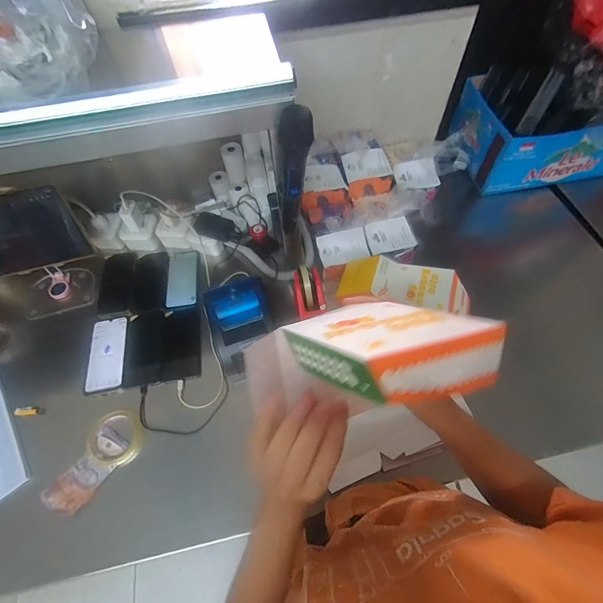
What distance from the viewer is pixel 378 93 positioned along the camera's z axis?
0.779 metres

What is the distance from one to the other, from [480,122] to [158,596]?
169.0 centimetres

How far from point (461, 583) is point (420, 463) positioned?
32.9 cm

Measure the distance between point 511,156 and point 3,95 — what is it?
0.947 m

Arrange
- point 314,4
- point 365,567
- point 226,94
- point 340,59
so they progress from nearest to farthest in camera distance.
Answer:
point 365,567 → point 226,94 → point 314,4 → point 340,59

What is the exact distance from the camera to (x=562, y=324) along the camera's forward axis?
2.812 ft

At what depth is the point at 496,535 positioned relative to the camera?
248mm

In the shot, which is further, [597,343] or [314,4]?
[597,343]

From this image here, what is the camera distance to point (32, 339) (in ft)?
3.094

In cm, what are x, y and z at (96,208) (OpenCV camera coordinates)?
(-55.0, -25.0, 87.8)

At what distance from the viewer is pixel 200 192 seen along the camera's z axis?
881mm

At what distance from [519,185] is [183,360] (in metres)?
0.936

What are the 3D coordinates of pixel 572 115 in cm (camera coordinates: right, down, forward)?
(58.3, -40.1, 70.4)

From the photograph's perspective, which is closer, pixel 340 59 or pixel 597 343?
pixel 340 59

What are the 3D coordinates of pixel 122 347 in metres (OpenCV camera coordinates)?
(-0.385, 0.098, 0.703)

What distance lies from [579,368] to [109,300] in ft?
3.980

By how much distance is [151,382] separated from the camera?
671 millimetres

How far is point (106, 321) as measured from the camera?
0.730 meters

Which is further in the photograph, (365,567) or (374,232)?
(374,232)

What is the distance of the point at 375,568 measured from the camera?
0.260 metres

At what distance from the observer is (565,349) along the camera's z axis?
0.871m

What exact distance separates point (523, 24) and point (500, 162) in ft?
0.927

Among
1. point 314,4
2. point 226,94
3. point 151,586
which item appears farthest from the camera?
point 151,586
